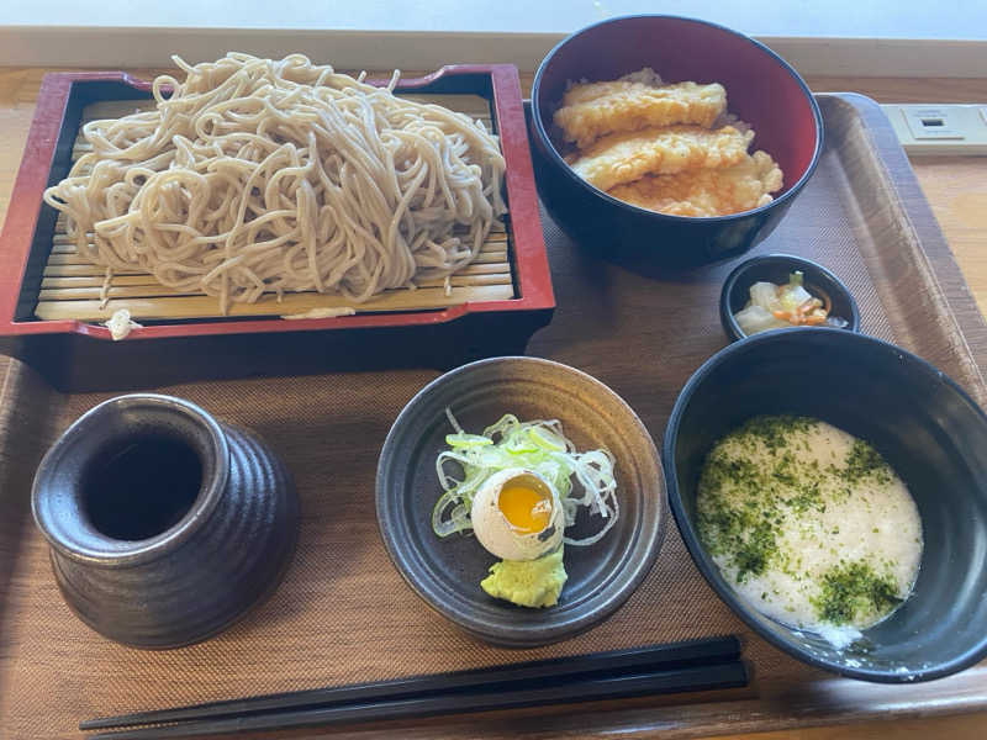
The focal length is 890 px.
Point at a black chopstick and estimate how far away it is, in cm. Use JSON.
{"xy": [449, 680], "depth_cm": 30.8}
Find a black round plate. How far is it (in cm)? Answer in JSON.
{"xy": [463, 553], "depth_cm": 31.4}
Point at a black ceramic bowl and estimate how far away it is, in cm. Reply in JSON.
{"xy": [675, 62], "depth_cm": 41.9}
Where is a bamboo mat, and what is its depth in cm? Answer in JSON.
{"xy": [168, 302], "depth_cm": 33.7}
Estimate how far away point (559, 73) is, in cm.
40.4
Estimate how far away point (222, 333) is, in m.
0.32
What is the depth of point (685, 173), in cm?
38.6
